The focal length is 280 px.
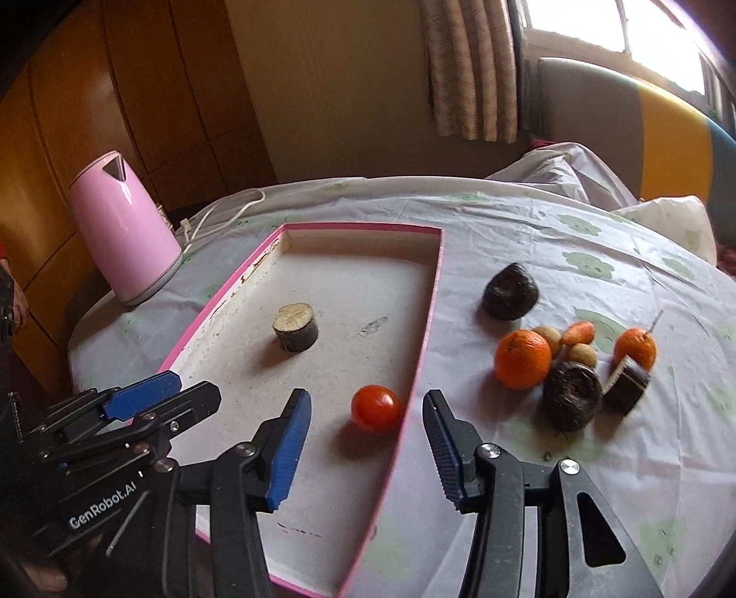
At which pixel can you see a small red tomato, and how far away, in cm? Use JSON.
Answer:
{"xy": [376, 408], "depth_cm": 15.1}

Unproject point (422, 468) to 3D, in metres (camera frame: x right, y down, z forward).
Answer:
(0.033, 0.084, 0.144)

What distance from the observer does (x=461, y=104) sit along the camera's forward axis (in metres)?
0.723

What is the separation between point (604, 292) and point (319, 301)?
0.934 ft

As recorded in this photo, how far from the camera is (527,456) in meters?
0.135

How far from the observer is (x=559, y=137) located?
2.001 feet

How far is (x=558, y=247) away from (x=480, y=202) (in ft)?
0.424

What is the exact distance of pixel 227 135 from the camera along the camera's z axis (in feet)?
3.767

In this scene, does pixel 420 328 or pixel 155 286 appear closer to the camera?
pixel 420 328

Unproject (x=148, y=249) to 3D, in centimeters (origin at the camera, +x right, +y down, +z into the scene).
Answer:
(-32.6, -10.7, 32.1)

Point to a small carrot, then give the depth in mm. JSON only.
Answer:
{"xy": [577, 332], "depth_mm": 161}

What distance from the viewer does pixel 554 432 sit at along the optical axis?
0.461 ft

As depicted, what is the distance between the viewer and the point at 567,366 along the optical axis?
0.143m

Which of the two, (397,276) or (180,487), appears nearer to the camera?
(180,487)

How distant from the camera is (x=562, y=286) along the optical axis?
0.736ft

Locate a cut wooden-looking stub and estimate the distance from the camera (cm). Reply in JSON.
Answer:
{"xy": [296, 327], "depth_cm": 19.9}

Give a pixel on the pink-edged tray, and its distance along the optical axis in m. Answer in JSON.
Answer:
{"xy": [221, 295], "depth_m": 0.244}

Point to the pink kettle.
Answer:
(123, 230)

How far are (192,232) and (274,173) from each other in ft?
4.420

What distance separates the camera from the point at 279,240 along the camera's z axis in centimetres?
31.2

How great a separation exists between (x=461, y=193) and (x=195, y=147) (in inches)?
52.89

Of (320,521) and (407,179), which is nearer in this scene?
(320,521)
